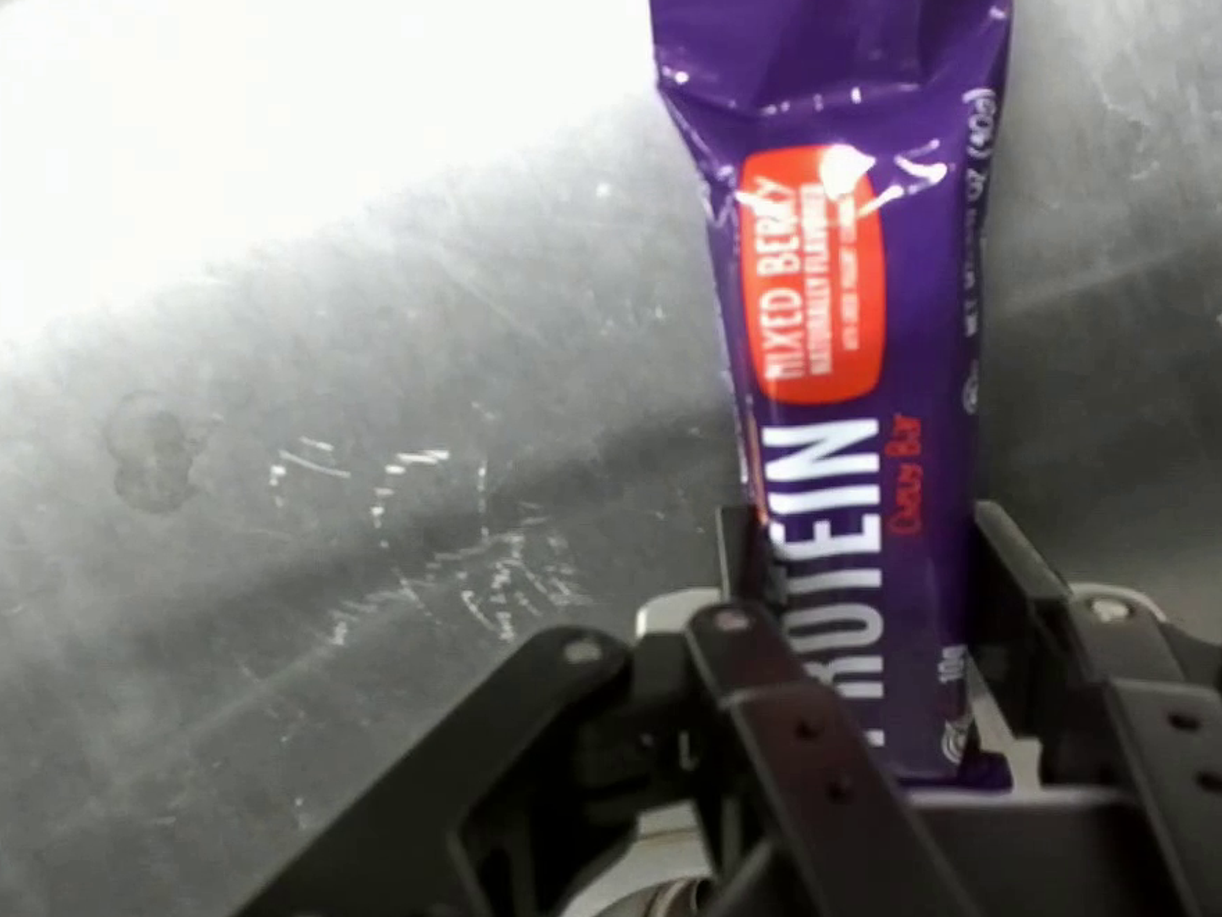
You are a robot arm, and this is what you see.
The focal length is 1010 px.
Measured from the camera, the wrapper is 12.9 centimetres away.
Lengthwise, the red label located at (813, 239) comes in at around 3.4 centimetres.
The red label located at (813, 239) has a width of 1.9 centimetres.
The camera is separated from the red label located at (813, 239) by 13.5 centimetres.
